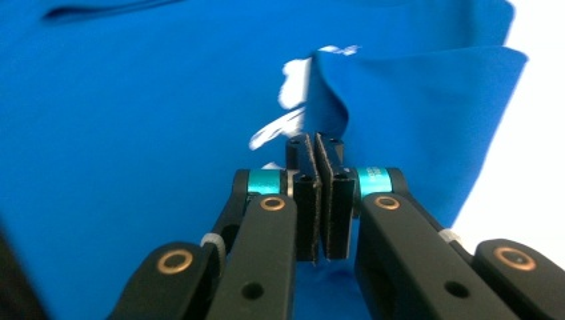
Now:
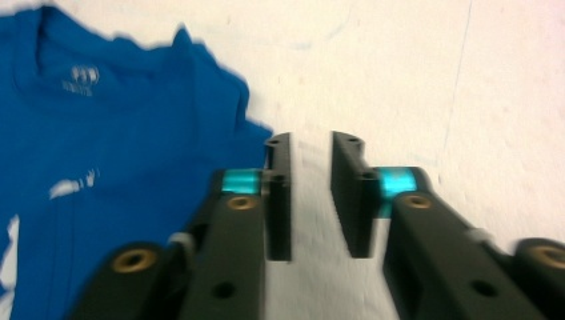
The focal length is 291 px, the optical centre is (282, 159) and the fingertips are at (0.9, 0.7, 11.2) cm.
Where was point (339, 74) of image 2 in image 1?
out of view
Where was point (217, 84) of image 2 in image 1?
[494, 1]
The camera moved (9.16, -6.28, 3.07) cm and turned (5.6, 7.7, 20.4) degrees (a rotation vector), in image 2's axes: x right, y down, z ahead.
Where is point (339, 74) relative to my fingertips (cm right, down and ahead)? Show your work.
In image 1: out of view, so can't triangulate
Estimated depth ~ 16.4 cm
Right of the camera = (x - centre x) * depth / focal length = (339 - 282) * 16.4 / 291 = 3.2 cm
Down from the camera = (y - centre y) * depth / focal length = (74 - 159) * 16.4 / 291 = -4.8 cm
Offset = (right, down, depth) - fingertips = (3.2, -4.8, 16.4) - (0.9, 0.7, 11.2) = (2.3, -5.5, 5.2) cm
If I closed now, would that point be between the fingertips? no
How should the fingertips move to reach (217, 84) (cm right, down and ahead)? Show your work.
In image 1: (494, 1)
Lens distortion: small
With the camera's turn undone = (494, 1) rotated by (-5.6, -7.7, -20.4) degrees = (377, -4)
Parallax in x = 377 - 217 = 160 px
Pixels from centre = 377 - 282 = 95 px
Depth = (focal length * move right - pixels from centre * move ahead) / parallax = (291 * 9.16 - 95 * 3.07) / 160 = (2665.56 - 291.65) / 160 = 2373.91 / 160 = 14.8 cm
Right of the camera = (x - centre x) * depth / focal length = (217 - 282) * 14.8 / 291 = -3.3 cm
Down from the camera = (y - centre y) * depth / focal length = (84 - 159) * 14.8 / 291 = -3.8 cm
Offset = (right, down, depth) - fingertips = (-3.3, -3.8, 14.8) - (0.9, 0.7, 11.2) = (-4.2, -4.5, 3.6) cm
If I closed now, would that point be between the fingertips? no
